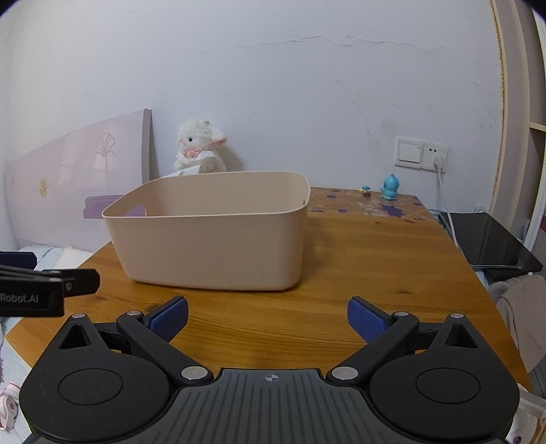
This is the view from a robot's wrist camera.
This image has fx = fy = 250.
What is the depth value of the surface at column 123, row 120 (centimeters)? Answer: 70.7 cm.
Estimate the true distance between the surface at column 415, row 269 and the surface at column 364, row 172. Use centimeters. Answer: 40.7 cm.
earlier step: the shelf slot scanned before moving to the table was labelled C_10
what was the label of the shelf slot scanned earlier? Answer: the shelf slot was labelled C_10.
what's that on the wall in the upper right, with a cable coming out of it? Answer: it's a white power outlet with a plug in it.
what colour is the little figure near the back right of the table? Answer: light blue
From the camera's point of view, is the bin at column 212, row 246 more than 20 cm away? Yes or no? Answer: Yes.
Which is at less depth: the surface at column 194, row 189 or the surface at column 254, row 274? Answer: The surface at column 254, row 274.
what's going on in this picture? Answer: a black two-fingered gripper hangs over a wooden table with an open-topped tub on it, in front of a plain pale wall with a power outlet.
